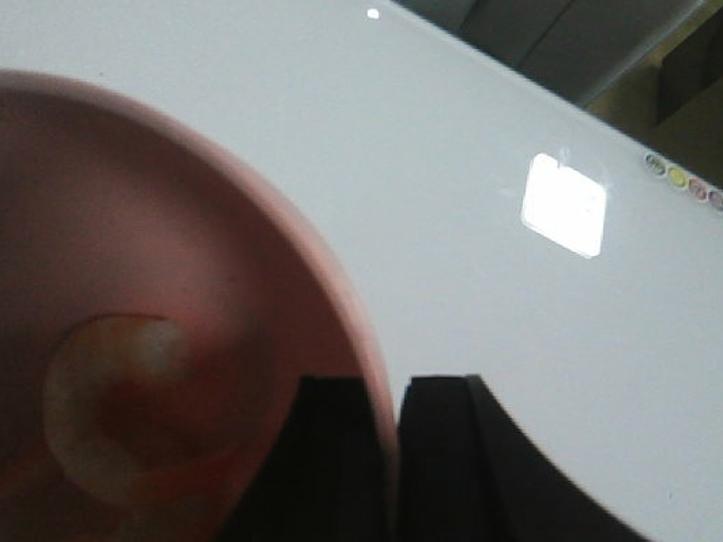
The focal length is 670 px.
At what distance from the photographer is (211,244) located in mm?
167

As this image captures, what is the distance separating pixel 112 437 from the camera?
6.90 inches

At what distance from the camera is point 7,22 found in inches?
17.97

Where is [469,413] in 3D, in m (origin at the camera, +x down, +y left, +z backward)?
(0.022, -0.017, -0.106)

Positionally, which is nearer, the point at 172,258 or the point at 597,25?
the point at 172,258

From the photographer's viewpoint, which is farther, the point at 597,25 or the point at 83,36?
the point at 597,25

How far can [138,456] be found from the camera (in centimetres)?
17.5

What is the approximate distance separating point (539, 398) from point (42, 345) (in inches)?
16.20

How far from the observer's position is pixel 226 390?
176mm

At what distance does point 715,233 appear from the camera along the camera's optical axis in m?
0.711

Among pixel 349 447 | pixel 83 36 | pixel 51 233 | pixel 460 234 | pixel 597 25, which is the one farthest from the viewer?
pixel 597 25

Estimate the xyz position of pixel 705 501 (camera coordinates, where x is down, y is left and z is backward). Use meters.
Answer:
(0.184, -0.275, -0.541)

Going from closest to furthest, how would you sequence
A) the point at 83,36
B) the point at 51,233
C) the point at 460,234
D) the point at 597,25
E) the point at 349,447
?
the point at 349,447 < the point at 51,233 < the point at 83,36 < the point at 460,234 < the point at 597,25

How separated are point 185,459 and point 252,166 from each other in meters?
0.343

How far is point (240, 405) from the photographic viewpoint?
0.175 m

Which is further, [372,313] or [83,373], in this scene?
[372,313]

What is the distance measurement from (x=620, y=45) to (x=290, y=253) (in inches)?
38.92

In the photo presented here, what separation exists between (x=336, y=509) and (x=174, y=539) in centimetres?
9.6

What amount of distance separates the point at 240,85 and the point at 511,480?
0.481 metres

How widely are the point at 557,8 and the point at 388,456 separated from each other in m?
1.089

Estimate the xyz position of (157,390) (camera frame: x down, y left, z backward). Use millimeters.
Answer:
(31, 52, -176)

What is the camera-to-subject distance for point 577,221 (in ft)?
2.047

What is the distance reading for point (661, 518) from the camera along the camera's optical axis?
20.29 inches
